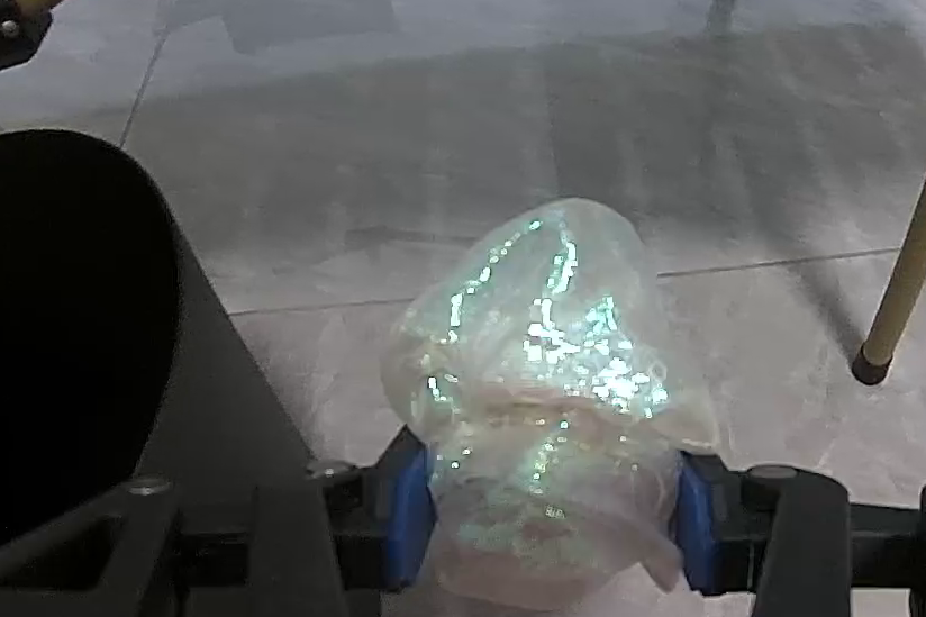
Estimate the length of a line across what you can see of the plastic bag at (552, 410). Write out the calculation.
Actual size: about 3.9 cm
Edges: (425, 443), (685, 376)
Apparent size = sqrt((685 - 425)^2 + (443 - 376)^2) = 268 px
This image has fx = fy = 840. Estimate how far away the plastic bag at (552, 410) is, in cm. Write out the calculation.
Depth = focal length * actual size / apparent size = 840 * 3.9 / 268 = 12.2 cm
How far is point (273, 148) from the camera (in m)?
0.66
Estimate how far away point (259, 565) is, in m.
0.07
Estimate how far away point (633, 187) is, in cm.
60.6
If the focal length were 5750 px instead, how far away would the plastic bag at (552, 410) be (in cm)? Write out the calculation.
Depth = focal length * actual size / apparent size = 5750 * 3.9 / 268 = 83.7 cm
